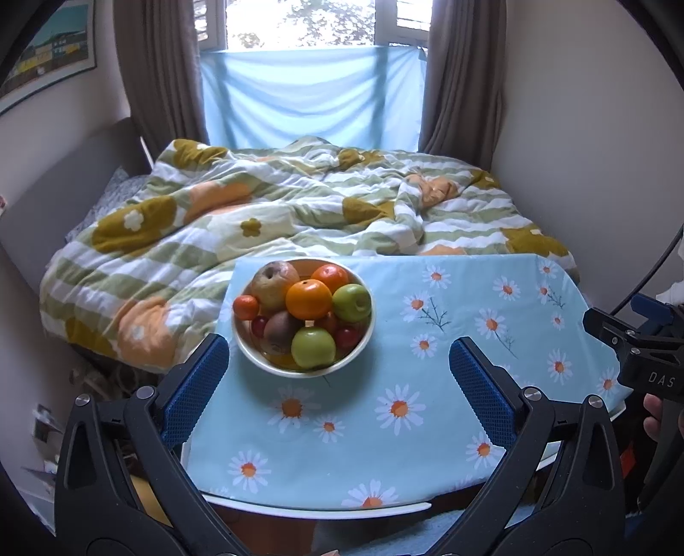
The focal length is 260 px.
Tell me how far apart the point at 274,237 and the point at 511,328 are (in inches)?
26.68

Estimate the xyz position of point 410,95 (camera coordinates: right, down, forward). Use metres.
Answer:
(0.420, -0.994, 1.309)

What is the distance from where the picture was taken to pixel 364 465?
0.232 metres

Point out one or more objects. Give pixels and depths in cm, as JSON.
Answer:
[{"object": "light blue daisy cloth", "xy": [428, 364], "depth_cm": 32.8}, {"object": "cream bowl", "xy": [255, 356], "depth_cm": 30.6}, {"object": "brownish pear", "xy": [273, 280], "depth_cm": 34.4}, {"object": "small tangerine", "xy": [245, 306], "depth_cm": 33.0}]

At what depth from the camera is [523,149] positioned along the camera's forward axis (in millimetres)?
986

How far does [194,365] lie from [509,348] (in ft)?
1.373

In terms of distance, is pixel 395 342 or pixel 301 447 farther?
pixel 395 342

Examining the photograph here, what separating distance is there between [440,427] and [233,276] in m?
0.399

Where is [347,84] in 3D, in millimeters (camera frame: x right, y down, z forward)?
(40, -1010, 1260)

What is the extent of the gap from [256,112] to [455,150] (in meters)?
1.216

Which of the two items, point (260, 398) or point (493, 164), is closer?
point (260, 398)

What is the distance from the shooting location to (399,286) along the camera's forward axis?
428 mm

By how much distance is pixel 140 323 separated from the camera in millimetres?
550

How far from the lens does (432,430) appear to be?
26.0 cm

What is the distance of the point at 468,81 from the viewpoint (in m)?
1.079

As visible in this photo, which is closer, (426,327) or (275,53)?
(426,327)

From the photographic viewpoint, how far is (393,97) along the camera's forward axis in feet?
4.326

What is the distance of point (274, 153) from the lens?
121.2 centimetres
